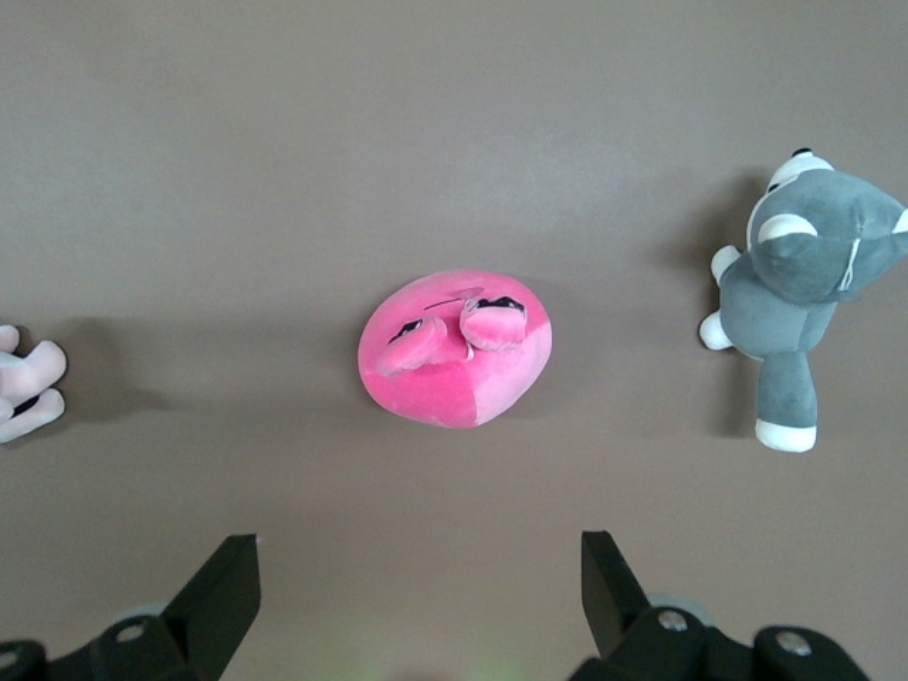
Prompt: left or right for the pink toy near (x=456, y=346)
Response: right

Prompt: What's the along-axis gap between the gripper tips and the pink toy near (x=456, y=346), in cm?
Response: roughly 29 cm

